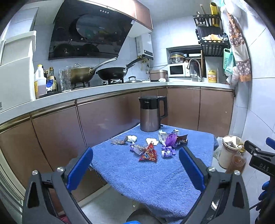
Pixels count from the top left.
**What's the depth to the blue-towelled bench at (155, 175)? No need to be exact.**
Approximately 35 cm.

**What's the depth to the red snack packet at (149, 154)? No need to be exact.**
Approximately 44 cm.

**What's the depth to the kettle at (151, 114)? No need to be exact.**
Approximately 71 cm.

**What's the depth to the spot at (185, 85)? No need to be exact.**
Approximately 118 cm.

